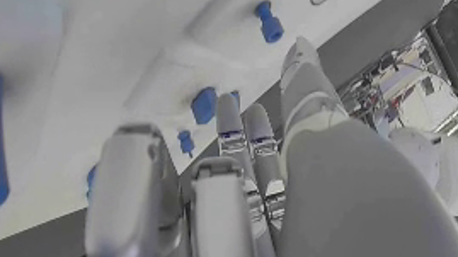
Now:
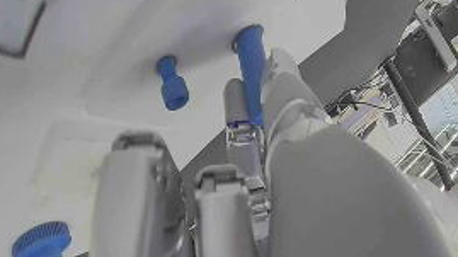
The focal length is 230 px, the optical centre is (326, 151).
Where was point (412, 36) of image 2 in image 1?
[455, 2]
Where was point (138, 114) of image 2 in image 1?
[230, 49]
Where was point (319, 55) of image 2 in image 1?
[371, 12]
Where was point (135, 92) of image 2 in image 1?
[235, 29]
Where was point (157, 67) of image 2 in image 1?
[256, 10]
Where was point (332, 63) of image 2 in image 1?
[381, 22]
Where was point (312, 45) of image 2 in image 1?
[368, 2]
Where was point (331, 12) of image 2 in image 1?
out of view
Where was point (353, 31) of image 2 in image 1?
out of view
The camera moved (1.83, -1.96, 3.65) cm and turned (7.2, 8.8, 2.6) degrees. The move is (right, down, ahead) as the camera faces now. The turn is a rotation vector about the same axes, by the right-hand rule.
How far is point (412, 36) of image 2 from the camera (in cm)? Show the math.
Same point in image 1: (455, 2)
Lens distortion: too large to triangulate
Depth by eye ≈ 128.2 cm
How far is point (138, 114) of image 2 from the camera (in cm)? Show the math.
Same point in image 1: (230, 49)
Lens distortion: too large to triangulate
Depth by eye ≈ 11.4 cm
